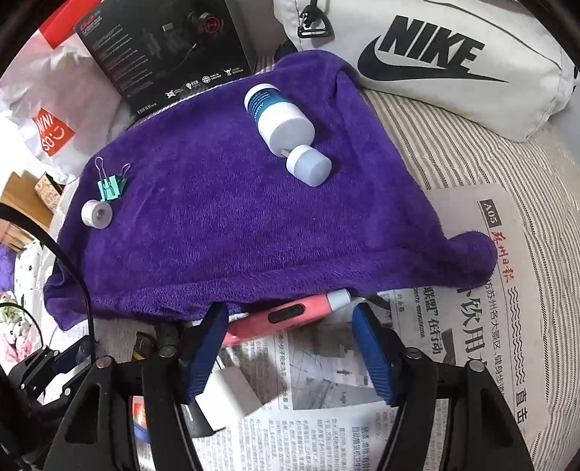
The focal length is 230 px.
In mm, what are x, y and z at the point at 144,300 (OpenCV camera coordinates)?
(-82, 36, 109)

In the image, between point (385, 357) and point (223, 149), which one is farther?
point (223, 149)

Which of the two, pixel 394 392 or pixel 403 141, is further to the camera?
pixel 403 141

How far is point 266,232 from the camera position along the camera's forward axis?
0.149 meters

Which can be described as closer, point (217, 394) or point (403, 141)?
point (217, 394)

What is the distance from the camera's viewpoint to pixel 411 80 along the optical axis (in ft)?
0.528

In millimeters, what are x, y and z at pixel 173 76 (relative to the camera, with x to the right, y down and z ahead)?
(-169, -234, 249)

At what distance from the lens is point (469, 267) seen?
0.088m

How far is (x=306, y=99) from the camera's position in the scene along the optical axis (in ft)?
0.641

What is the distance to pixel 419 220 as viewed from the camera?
3.74 inches

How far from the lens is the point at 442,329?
0.103 metres

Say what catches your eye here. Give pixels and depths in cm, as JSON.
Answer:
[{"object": "white charger block", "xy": [228, 397], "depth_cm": 8.9}]

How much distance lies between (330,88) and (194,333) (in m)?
0.208

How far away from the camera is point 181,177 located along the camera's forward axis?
192 mm

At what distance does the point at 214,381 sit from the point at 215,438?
0.055 m

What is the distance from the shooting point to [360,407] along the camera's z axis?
0.096 m

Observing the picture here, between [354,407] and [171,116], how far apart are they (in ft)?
0.989

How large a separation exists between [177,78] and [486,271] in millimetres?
405
